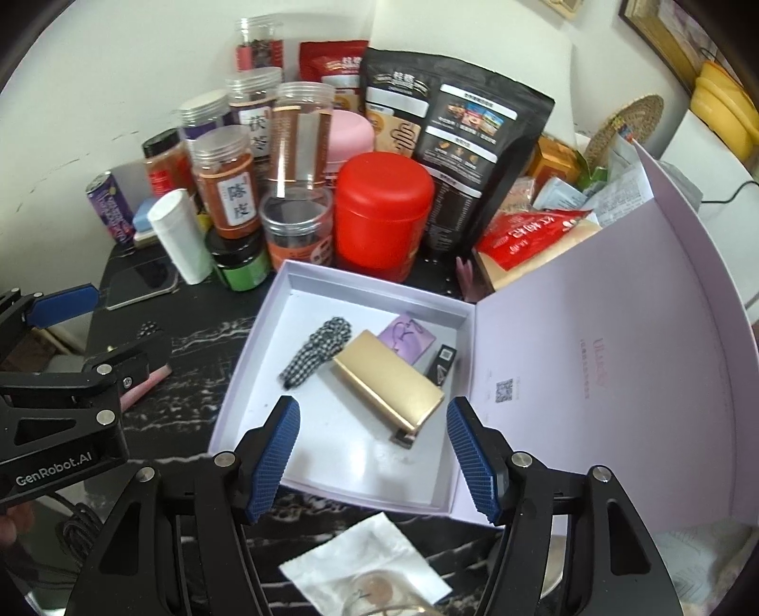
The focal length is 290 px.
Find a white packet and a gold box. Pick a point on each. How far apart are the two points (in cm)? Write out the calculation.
White packet: at (365, 564), depth ≈ 22.1 cm
Gold box: at (387, 384), depth ≈ 25.7 cm
Offset across the image ≈ 19.1 cm
Depth offset = 25.7 - 22.1 = 3.6 cm
Total distance = √(offset across the image² + depth offset²) = √(19.1² + 3.6²) = 19.4 cm
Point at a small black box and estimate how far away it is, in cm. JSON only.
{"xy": [444, 360], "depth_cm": 30.7}
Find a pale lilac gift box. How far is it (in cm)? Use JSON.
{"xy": [247, 360], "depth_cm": 27.1}
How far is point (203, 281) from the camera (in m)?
0.359
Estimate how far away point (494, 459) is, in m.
0.075
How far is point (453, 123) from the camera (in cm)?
25.3
